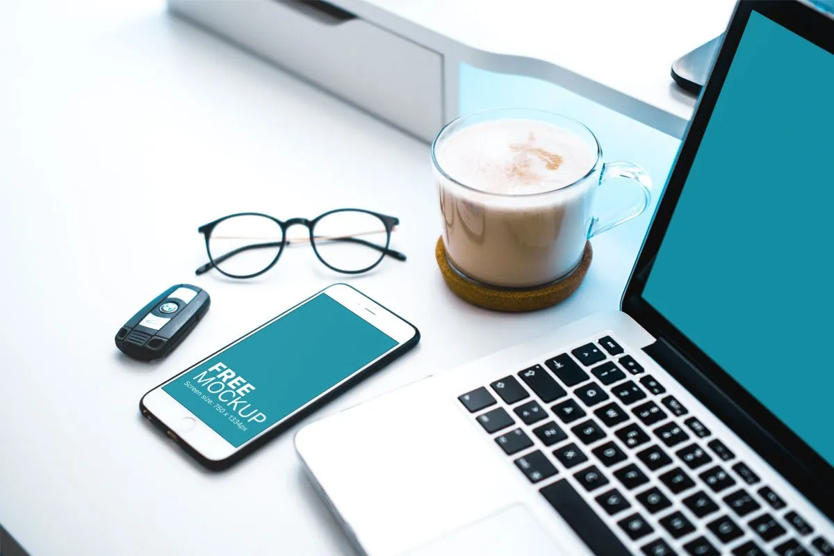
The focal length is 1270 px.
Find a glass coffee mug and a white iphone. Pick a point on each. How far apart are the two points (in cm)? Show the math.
Glass coffee mug: at (522, 195), depth ≈ 69.4 cm
White iphone: at (276, 373), depth ≈ 70.5 cm
Gap in the image plane ≈ 16.8 cm
Depth gap = 70.5 - 69.4 = 1.1 cm
Total distance = sqrt(gap in the image plane^2 + depth gap^2) = sqrt(16.8^2 + 1.1^2) = 16.8 cm
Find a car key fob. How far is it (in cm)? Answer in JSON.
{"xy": [163, 322], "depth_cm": 73.6}
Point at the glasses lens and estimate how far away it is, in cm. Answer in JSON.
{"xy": [245, 244], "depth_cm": 80.6}
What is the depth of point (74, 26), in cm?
106.7
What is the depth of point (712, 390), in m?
0.661
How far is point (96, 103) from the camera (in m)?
0.958
